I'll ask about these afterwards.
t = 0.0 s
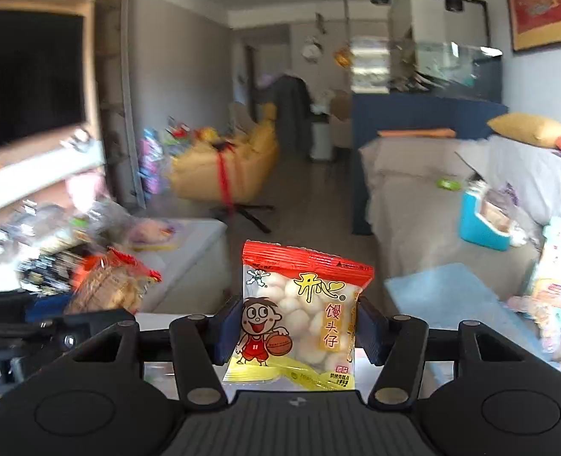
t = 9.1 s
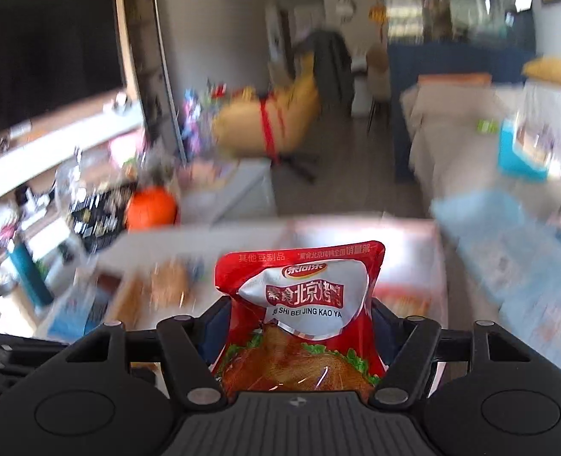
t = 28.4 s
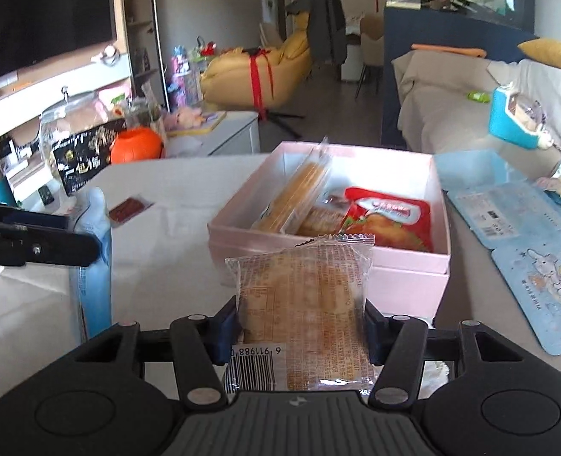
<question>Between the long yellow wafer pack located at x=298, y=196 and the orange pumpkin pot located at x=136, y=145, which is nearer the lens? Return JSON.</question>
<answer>{"value": "long yellow wafer pack"}</answer>
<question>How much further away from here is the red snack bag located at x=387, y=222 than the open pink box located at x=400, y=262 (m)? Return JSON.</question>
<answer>{"value_m": 0.08}</answer>
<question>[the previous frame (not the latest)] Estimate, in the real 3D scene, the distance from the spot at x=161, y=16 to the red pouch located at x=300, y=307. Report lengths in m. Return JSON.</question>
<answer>{"value_m": 3.47}</answer>
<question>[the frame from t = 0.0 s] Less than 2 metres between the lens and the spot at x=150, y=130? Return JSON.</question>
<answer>{"value": false}</answer>
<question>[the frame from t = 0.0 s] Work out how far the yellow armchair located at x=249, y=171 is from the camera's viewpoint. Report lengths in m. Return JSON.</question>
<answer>{"value_m": 1.89}</answer>
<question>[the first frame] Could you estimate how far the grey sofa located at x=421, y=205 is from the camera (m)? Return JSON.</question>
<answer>{"value_m": 1.16}</answer>
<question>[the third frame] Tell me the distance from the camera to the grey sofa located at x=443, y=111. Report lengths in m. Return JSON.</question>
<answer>{"value_m": 1.03}</answer>
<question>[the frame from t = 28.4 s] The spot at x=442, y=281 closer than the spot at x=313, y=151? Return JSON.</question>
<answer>{"value": true}</answer>
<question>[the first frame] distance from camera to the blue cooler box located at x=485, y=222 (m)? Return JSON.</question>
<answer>{"value_m": 0.78}</answer>
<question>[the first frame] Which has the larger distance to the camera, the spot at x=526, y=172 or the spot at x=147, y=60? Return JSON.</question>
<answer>{"value": "spot at x=147, y=60"}</answer>
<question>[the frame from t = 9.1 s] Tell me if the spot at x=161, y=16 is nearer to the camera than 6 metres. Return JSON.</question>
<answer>{"value": true}</answer>
